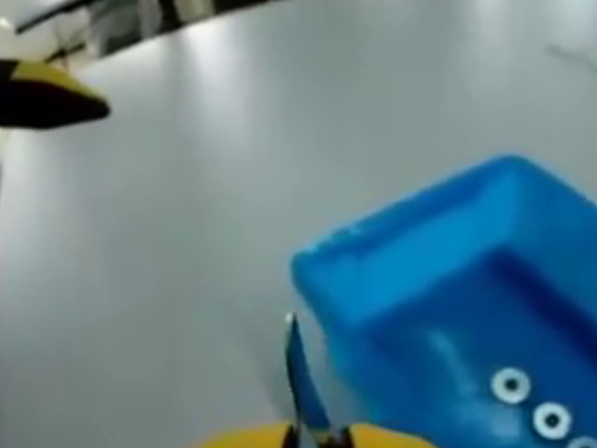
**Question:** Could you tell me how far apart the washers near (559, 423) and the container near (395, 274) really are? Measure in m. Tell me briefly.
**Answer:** They're about 0.097 m apart.

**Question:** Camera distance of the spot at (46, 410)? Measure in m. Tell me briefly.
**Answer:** About 0.192 m from the camera.

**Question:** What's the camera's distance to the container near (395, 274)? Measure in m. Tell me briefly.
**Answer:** The depth is 0.197 m.

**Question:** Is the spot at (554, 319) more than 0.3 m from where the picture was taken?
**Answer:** no

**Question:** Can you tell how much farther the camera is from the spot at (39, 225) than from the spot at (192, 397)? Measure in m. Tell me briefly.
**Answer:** 0.125 m behind.

